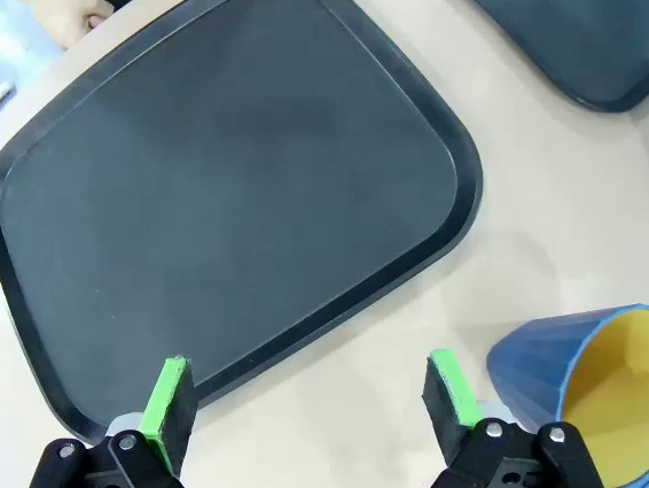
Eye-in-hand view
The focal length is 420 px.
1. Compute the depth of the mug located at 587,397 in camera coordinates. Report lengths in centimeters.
18.7
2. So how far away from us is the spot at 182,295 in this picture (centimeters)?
25.6
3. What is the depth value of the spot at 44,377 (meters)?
0.247
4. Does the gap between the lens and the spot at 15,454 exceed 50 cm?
no
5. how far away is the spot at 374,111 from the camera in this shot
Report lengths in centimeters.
26.5
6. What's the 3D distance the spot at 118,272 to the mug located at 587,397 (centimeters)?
30.6
